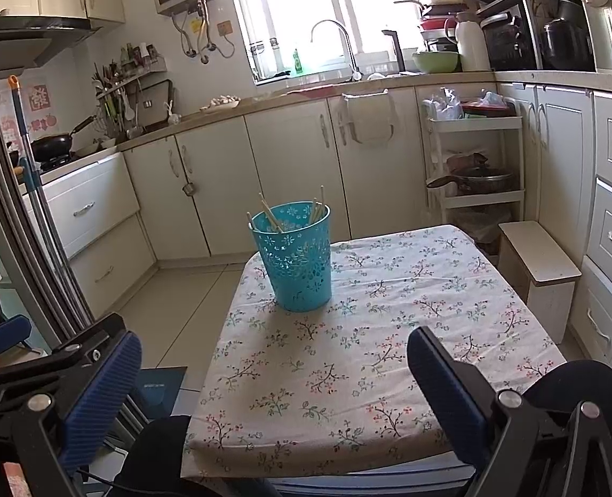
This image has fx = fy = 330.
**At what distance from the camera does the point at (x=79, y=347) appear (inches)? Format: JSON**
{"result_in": 4.4}

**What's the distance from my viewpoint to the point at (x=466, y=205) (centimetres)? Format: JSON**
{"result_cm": 110.5}

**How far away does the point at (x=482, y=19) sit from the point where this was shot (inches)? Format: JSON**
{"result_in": 45.5}

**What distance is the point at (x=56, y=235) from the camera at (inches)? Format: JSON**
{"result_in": 24.6}

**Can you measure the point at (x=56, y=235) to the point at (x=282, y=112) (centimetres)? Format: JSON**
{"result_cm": 101.4}

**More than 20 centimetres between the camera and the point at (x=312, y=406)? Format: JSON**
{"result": true}

